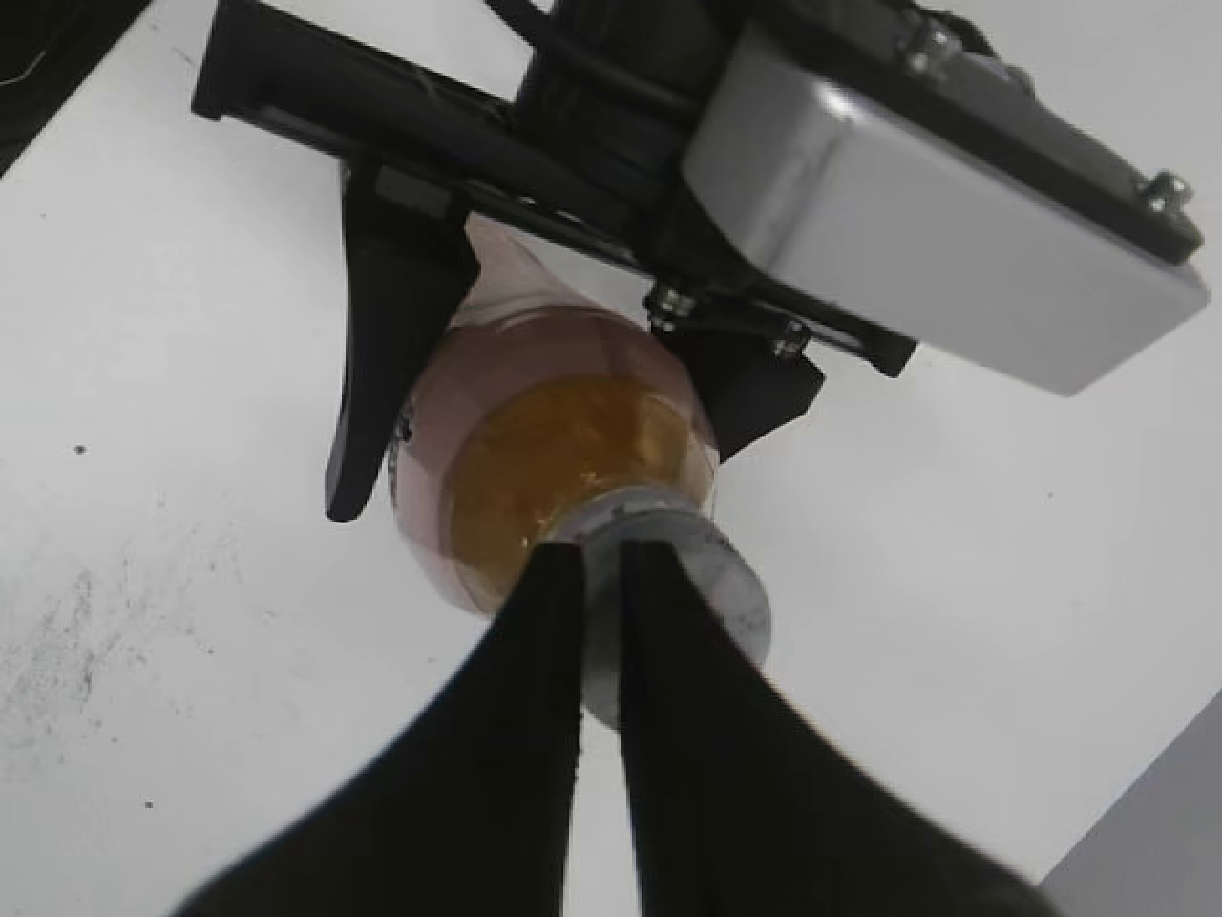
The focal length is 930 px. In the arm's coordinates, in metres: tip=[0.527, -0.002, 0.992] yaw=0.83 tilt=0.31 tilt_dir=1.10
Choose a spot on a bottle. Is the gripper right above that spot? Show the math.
Bottle: pixel (558, 425)
Spot straight below the gripper: (556, 537)
Error right in the image ≈ 0.004 m
Error up in the image ≈ 0.015 m
Image right, in the arm's axes = (cos(yaw), sin(yaw)) = (cos(0.83), sin(0.83)) = (0.675, 0.738)
Image up, in the arm's axes = (-sin(yaw), cos(yaw)) = (-0.738, 0.675)
Move = error right × image right + error up × image up = 0.004 × (0.675, 0.738) + 0.015 × (-0.738, 0.675) = (-0.008, 0.013) m
Goal = tip + move = (0.527, -0.002) + (-0.008, 0.013) = (0.519, 0.011) m
Length of the move = √((-0.008)² + 0.013²) = 0.015 m
Lined up (within 0.02 m)? 0.015 < 0.02, so yes
